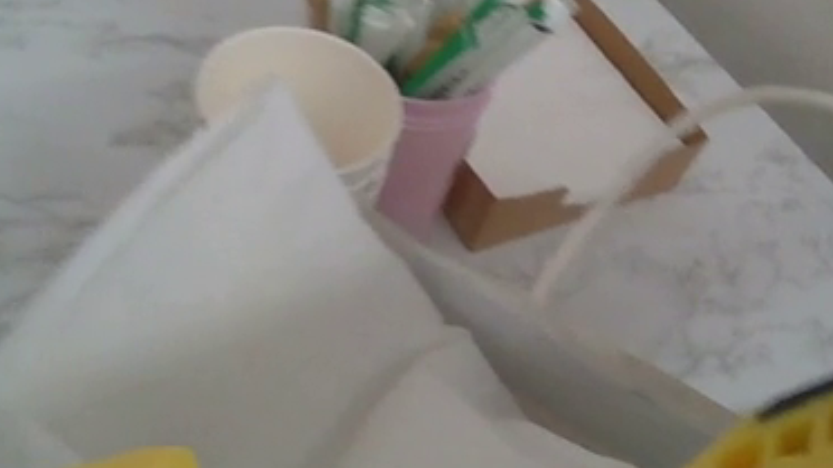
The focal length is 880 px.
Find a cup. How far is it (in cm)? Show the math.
Position in the image: (348, 97)
Edges: (215, 49), (395, 143)
Size in the image = √((395 - 215)² + (143 - 49)²) = 203 px
Physical size ≈ 9.0 cm
Distance from the camera = focal length × physical size / size in the image = 880 × 9.0 / 203 = 39.0 cm
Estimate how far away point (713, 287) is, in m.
0.654
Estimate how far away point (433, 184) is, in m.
0.519
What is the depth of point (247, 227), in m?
0.201
